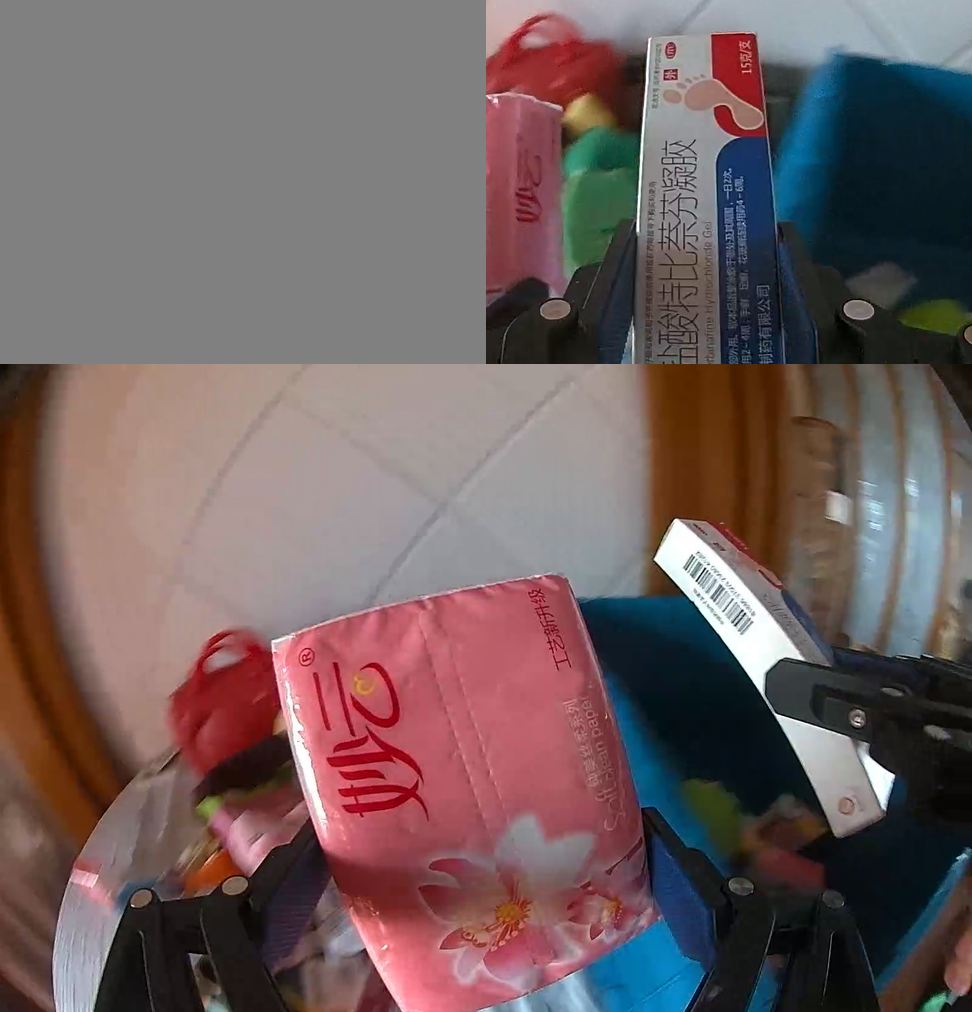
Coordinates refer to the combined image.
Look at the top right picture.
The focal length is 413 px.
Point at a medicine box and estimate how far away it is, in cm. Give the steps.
Pixel: (706, 235)
Edge pixels: (638, 243), (777, 240)
Apparent span = sqrt((777 - 638)^2 + (243 - 240)^2) = 139 px
True span: about 4.1 cm
Depth = focal length * true span / apparent span = 413 * 4.1 / 139 = 12.2 cm
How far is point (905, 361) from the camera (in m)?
0.06
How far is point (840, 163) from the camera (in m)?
0.56
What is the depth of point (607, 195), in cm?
51.7
